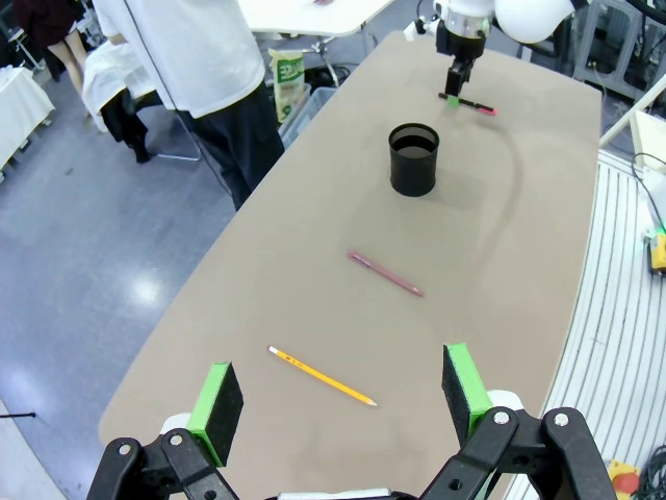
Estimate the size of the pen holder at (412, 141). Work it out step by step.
True size ≈ 12.7 cm
Edge pixels: (414, 123), (414, 196)
Size in pixels = 196 - 123 = 73 px
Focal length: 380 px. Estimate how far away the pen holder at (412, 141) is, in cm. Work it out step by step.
Distance from the camera = focal length × true size / size in pixels = 380 × 12.7 / 73 = 66.1 cm
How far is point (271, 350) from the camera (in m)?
0.554
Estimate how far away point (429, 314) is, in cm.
54.8
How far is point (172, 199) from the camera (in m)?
2.069
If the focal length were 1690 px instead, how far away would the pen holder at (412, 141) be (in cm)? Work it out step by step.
Distance from the camera = focal length × true size / size in pixels = 1690 × 12.7 / 73 = 294.0 cm
